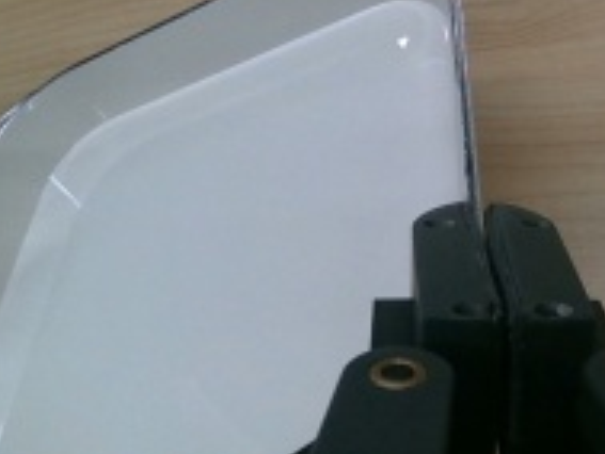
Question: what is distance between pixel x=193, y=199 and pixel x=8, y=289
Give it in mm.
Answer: 63

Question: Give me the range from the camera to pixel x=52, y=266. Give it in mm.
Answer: 223

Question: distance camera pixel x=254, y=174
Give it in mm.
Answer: 198

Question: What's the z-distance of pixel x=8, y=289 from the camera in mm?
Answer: 223

